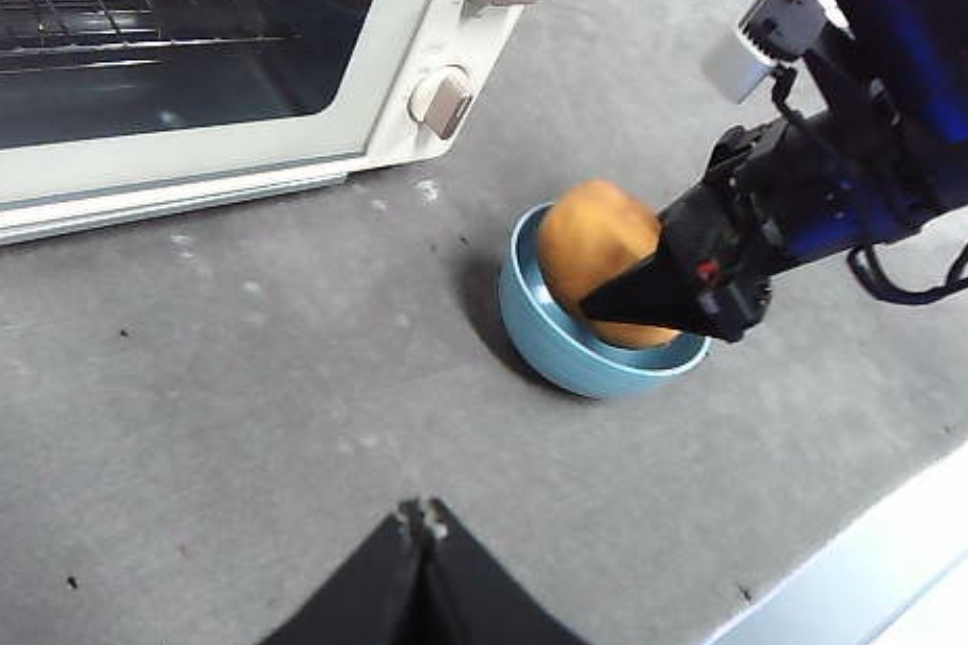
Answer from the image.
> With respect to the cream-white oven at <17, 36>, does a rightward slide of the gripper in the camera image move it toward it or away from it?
away from it
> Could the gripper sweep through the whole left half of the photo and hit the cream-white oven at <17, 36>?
yes
